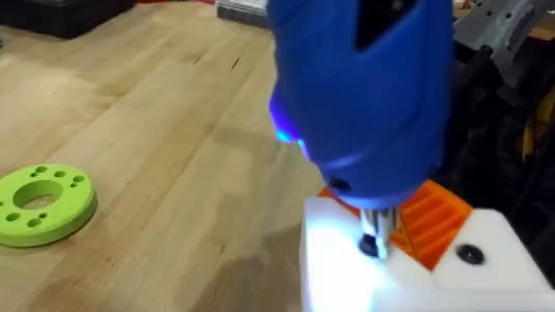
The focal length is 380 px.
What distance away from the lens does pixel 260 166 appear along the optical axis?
442 millimetres

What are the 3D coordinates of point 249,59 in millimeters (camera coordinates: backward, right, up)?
(-667, -49, 170)

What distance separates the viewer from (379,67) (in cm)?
8.5

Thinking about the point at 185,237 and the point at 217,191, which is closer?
the point at 185,237

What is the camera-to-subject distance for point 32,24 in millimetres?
628

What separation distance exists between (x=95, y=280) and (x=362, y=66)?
298mm

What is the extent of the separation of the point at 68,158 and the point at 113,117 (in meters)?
0.087

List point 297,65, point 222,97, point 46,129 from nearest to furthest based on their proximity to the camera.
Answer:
point 297,65, point 46,129, point 222,97

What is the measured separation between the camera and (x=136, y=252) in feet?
1.078

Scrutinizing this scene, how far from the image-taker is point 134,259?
0.323 meters

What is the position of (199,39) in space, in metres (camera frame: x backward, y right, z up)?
(-0.706, -0.144, 0.216)

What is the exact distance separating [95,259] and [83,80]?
0.319 m

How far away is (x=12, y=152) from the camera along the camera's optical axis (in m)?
0.406

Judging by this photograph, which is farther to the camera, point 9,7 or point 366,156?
point 9,7

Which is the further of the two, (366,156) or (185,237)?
(185,237)

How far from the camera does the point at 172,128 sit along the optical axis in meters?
0.478

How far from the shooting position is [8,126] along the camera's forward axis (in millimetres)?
439

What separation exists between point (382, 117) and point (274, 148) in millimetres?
385

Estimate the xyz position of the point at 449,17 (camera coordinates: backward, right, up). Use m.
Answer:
(-0.088, 0.041, 0.033)

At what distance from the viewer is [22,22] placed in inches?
24.80

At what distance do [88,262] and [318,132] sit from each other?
289 millimetres

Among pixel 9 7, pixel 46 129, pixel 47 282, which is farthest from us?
pixel 9 7

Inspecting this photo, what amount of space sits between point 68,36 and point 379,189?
67.9 cm
